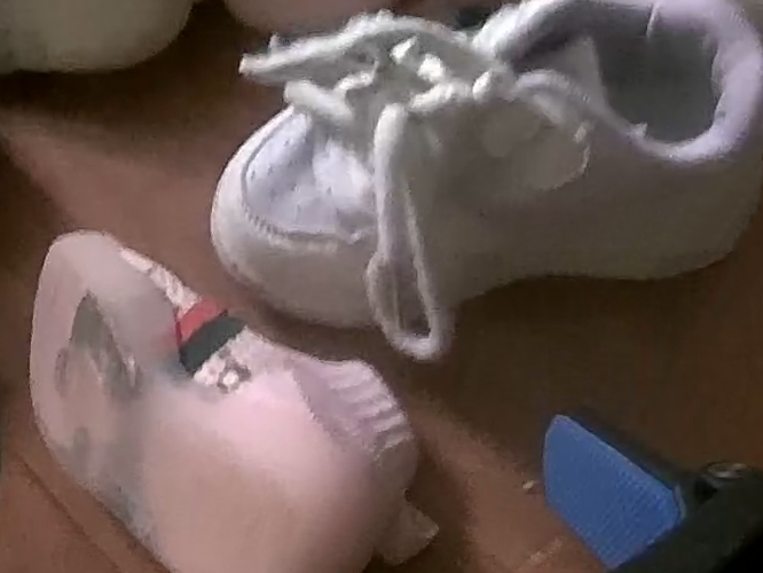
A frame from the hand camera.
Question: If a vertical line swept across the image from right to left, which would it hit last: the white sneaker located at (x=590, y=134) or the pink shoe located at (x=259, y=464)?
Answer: the pink shoe

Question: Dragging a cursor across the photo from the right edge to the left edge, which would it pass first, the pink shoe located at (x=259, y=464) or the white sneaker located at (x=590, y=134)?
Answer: the white sneaker

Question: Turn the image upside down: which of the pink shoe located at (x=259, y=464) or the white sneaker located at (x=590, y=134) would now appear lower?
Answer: the white sneaker

